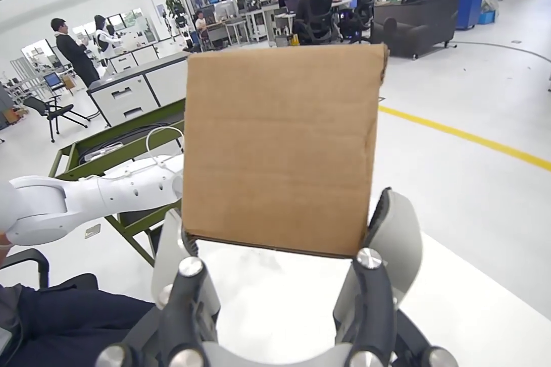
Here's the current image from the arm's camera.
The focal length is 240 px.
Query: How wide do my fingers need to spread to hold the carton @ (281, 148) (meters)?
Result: roughly 0.076 m
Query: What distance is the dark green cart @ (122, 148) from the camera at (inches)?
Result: roughly 35.6 in
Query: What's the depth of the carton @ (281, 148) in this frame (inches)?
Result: roughly 3.6 in
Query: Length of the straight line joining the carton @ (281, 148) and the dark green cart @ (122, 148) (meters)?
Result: roughly 1.041 m
